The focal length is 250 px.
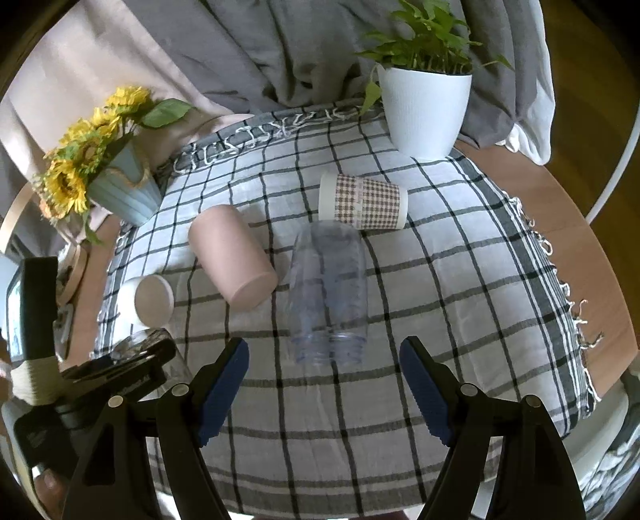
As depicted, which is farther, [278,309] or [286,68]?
[286,68]

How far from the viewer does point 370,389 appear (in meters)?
0.206

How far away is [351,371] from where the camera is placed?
0.714 feet

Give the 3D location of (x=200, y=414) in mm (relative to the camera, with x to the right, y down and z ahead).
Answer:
(-40, 46, 64)

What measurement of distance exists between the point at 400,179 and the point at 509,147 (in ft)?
0.927

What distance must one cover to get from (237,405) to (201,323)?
0.364 feet

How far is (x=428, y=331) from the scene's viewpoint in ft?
0.726

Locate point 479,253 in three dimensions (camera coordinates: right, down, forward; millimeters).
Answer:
(183, -25, 248)

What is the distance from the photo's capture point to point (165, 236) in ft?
1.205

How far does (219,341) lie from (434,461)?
0.841ft

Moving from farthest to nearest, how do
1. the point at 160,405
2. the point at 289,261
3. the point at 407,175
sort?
the point at 407,175, the point at 289,261, the point at 160,405

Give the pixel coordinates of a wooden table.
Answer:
(567, 208)

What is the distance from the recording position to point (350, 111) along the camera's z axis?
0.420 m

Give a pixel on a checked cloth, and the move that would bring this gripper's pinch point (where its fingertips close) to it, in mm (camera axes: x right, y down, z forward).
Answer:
(400,400), offset (68, 77, 66)

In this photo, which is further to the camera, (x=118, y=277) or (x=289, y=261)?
(x=118, y=277)

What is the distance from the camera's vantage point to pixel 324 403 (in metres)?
0.207

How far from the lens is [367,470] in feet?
0.548

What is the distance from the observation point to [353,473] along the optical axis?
0.168 m

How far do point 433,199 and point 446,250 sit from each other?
3.30 inches
